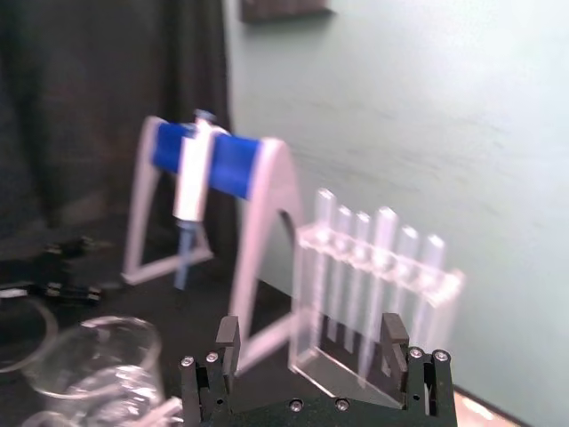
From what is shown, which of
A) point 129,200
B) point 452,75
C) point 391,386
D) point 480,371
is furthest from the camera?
point 129,200

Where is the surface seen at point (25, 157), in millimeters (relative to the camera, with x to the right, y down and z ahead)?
(-537, -119, 721)

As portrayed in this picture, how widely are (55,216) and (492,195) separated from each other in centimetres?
90.6

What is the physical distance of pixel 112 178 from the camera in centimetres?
86.4

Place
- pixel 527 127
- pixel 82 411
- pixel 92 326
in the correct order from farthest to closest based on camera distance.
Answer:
1. pixel 527 127
2. pixel 92 326
3. pixel 82 411

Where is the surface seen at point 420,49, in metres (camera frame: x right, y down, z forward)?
(0.240, -0.291, 0.613)

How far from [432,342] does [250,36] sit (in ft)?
2.733

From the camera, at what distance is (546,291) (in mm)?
575

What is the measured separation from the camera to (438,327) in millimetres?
288

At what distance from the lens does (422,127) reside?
2.119 feet

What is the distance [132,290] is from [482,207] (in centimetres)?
61.8

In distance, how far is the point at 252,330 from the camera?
20.19 inches

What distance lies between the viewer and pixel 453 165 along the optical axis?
62.6 centimetres

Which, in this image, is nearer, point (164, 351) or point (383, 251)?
point (383, 251)

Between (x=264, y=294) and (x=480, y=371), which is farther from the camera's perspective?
(x=480, y=371)

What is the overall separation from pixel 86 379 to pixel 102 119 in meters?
0.653

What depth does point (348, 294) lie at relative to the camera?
86.8 centimetres

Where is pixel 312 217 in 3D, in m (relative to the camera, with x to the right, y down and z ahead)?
(0.073, 0.008, 0.892)

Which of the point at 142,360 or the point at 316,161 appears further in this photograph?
the point at 316,161

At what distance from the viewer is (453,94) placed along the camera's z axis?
59.5 cm

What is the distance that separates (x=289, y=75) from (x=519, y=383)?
0.795m

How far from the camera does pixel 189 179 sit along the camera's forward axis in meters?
0.435

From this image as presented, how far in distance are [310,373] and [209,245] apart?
66.2 centimetres
